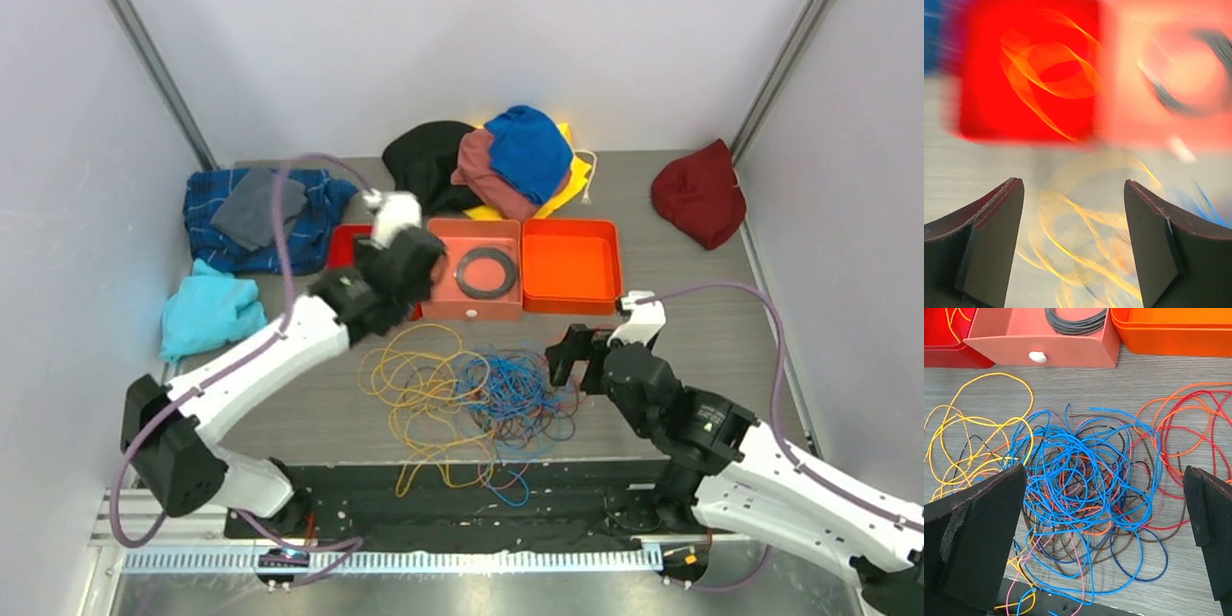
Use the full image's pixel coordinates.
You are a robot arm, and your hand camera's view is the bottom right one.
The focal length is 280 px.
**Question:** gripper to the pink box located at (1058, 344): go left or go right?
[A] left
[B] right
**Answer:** A

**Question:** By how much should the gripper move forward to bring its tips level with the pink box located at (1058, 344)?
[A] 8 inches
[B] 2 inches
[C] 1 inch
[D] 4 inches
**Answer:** A

